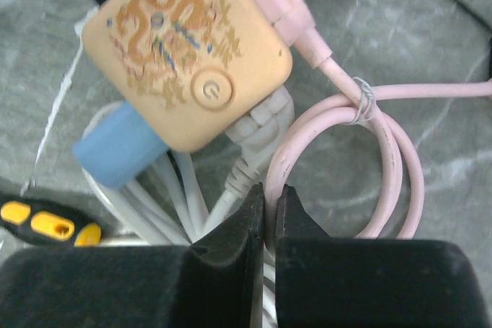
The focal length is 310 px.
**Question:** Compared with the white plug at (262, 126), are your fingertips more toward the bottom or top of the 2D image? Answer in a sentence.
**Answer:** The fingertips are nearer the bottom of the 2D image than the white plug at (262, 126).

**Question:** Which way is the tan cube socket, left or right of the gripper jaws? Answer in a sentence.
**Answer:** Relative to the gripper, the tan cube socket is on the left.

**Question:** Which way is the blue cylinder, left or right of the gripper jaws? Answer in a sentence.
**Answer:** Relative to the gripper, the blue cylinder is on the left.

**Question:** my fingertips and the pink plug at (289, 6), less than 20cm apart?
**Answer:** Yes

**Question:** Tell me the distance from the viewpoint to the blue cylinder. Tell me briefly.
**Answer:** The blue cylinder sits 13.1cm from the camera.

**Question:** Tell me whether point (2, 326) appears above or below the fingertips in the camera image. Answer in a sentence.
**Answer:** In the camera image, point (2, 326) is below the fingertips.

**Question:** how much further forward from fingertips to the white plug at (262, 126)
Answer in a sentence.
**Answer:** The white plug at (262, 126) lies ahead of the gripper tips, along the gripper axis, by 0.7cm.

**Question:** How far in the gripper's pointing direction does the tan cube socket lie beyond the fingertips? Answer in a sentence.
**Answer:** Moving straight along its axis, the tool tip reaches the level of the tan cube socket after 0.8cm.

